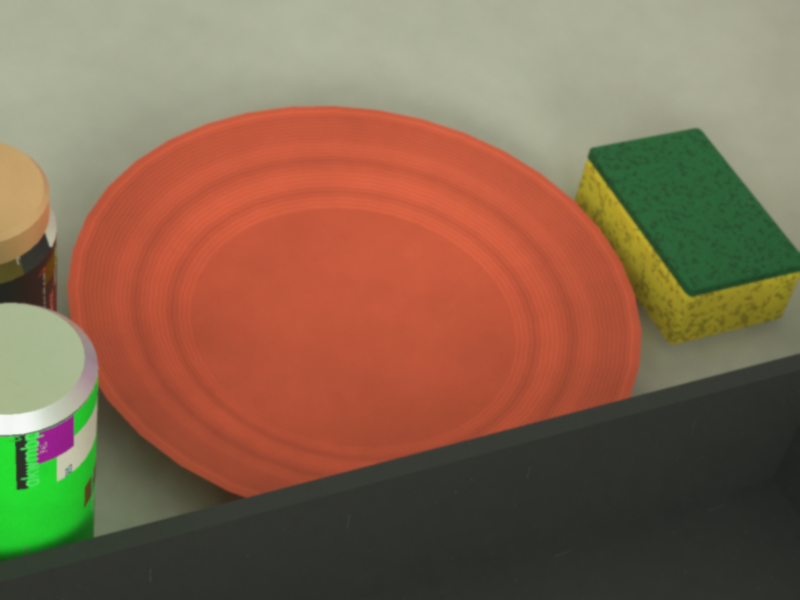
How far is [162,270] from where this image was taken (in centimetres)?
71.2

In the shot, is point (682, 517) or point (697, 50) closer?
point (682, 517)

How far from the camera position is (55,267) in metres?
0.623

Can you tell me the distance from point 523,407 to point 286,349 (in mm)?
101

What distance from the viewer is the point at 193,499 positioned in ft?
2.109

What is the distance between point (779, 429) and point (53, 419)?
0.302m

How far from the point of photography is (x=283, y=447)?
0.657 metres

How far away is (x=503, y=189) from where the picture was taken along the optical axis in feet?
2.524

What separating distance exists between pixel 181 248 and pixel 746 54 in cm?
34.8

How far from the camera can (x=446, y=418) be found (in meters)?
0.685

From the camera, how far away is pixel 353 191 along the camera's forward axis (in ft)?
2.519

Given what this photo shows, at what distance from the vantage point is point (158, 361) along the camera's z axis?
0.674m

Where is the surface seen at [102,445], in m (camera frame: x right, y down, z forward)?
(-0.116, 0.057, 0.655)

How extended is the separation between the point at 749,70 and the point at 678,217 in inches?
7.18

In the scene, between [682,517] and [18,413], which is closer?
[18,413]

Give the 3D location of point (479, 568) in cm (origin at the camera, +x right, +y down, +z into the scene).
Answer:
(3.0, 10.2, 63.6)

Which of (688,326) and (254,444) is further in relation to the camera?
(688,326)
